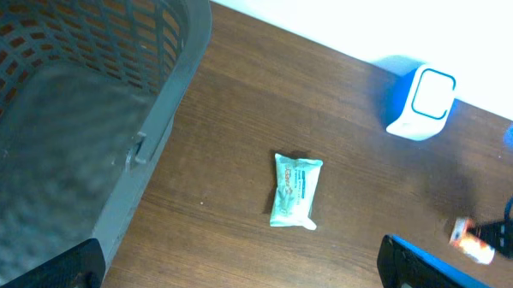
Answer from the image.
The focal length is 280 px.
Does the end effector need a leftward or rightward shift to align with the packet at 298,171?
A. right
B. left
A
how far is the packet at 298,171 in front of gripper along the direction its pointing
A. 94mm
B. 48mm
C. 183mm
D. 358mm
D
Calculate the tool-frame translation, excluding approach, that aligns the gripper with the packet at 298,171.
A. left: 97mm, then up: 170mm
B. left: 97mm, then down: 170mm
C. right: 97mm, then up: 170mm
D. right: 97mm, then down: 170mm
D
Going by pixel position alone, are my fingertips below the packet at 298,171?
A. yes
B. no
A
